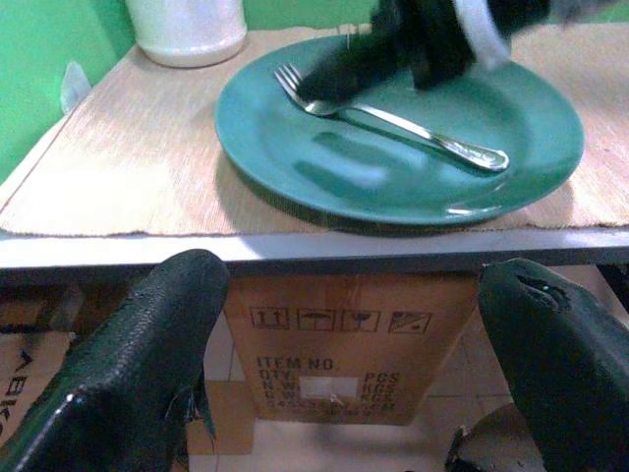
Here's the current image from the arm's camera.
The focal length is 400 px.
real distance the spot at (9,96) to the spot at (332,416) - 745 millimetres
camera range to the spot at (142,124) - 308 millimetres
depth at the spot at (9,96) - 259 millimetres
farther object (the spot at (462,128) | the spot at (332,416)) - The spot at (332,416)
